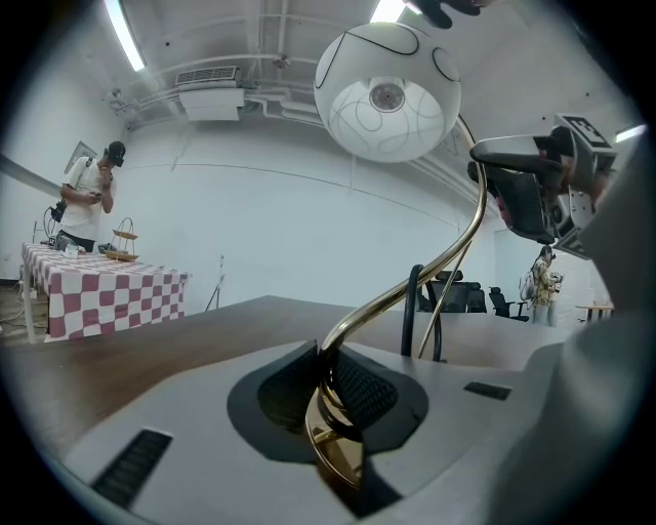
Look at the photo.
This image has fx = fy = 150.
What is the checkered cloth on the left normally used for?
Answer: Covering a table
What's the distance to the spot @ (x=451, y=256) from the camera position, in m? Round it. Leave out the unit.
Answer: 0.1
How far do you reckon the spot @ (x=451, y=256) is from the point at (x=411, y=199), in m? Round it. Leave out the unit.
Answer: 2.7
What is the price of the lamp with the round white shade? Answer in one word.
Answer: Unknown
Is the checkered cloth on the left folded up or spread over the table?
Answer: It is spread over the table and hangs down the side.
Would the point at (x=443, y=278) be more than 3 m from the camera in this shot? True or false?
Answer: false
Which is further off, the point at (x=221, y=306) or the point at (x=411, y=199)?
Answer: point at (x=411, y=199)
